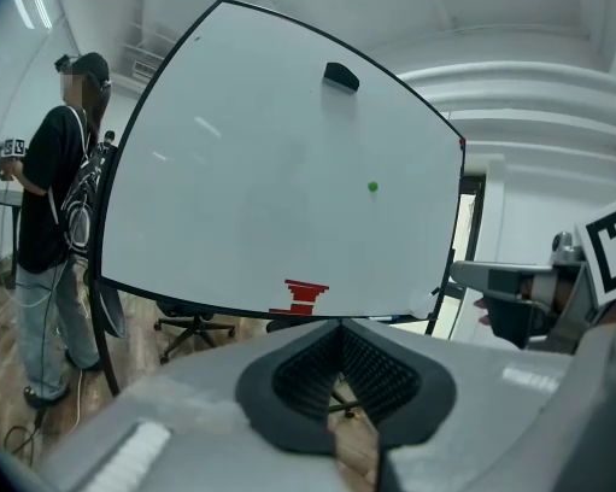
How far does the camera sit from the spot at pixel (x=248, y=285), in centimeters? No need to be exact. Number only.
47

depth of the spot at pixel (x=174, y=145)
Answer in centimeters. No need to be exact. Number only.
36

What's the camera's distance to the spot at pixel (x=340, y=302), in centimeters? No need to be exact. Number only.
55

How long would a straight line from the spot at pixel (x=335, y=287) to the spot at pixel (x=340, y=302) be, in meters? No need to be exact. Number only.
0.05

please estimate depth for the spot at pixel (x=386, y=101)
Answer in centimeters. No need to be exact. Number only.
48

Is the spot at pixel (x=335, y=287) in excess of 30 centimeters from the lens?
Yes.

